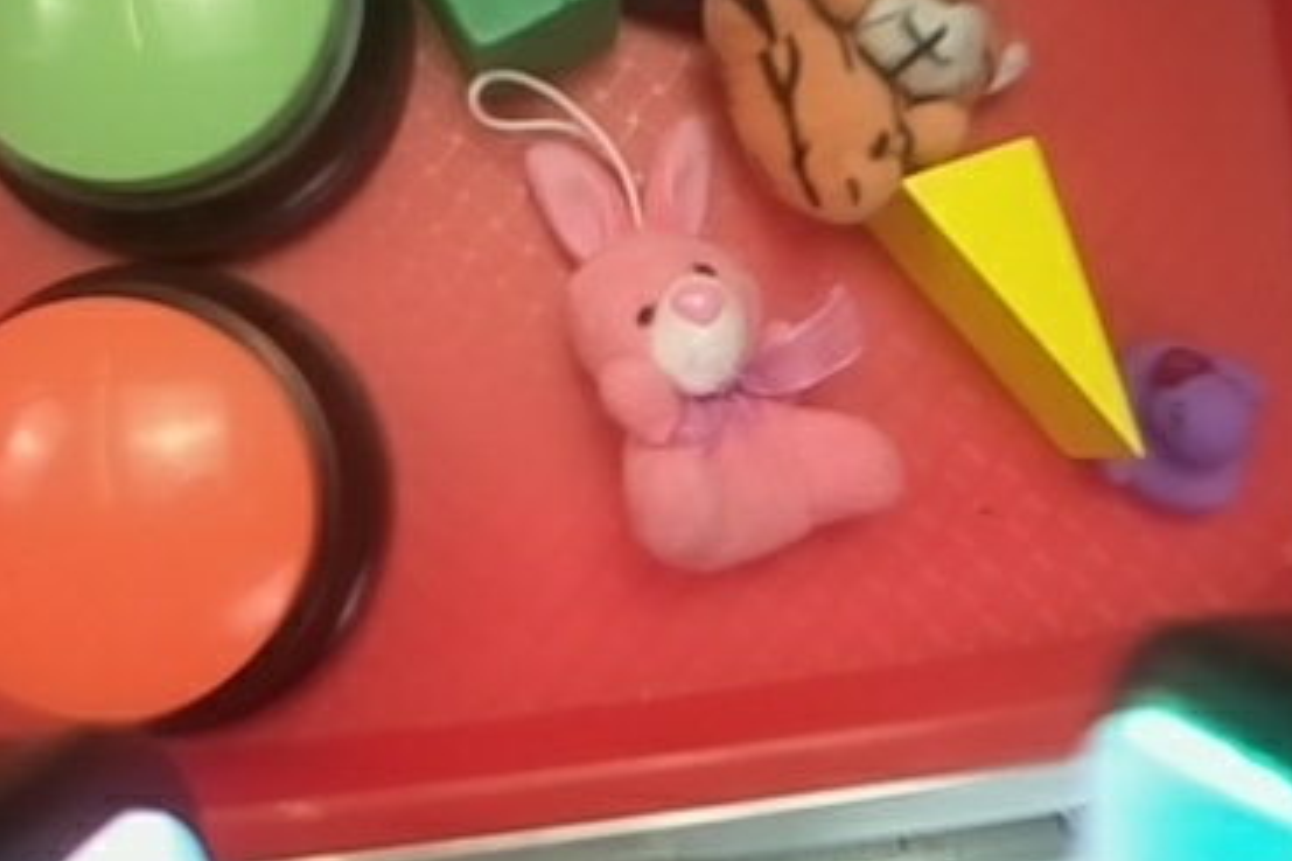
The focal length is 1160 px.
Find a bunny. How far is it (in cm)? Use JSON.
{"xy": [712, 376], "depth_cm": 19.3}
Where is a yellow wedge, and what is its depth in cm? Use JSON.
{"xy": [1017, 281], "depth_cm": 20.2}
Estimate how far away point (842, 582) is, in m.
0.23
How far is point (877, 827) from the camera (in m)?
0.21
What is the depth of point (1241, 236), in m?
0.24
